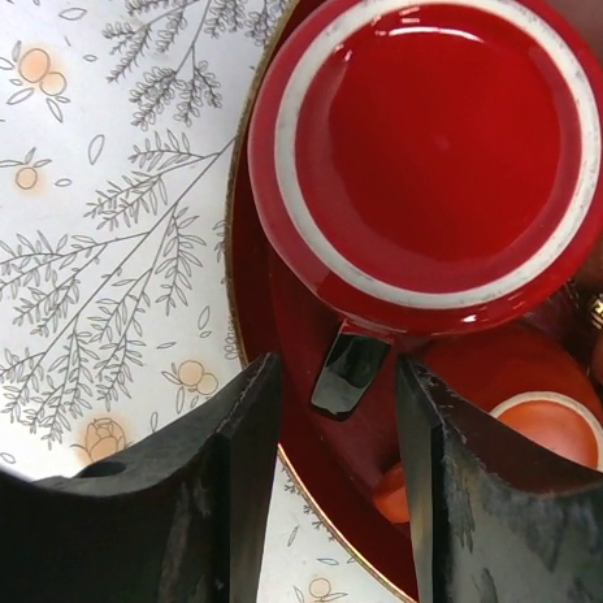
<question>If a crop mistakenly cut the red mug at pixel (432, 148) out of the photo, which half was kept, right or left?</question>
<answer>left</answer>
<question>Which direction in the camera image, right or left, would you advise sending the gripper so it ends up nearer the orange cup at pixel (511, 382)?</question>
<answer>right</answer>
<question>If the screen darkens row by row starting at the top, which of the red mug at pixel (432, 148) or the orange cup at pixel (511, 382) goes dark first?</question>
<answer>the red mug</answer>
<question>Would a gripper entering from the left border of the photo reach the orange cup at pixel (511, 382) sooner than one entering from the right border?</question>
<answer>no</answer>
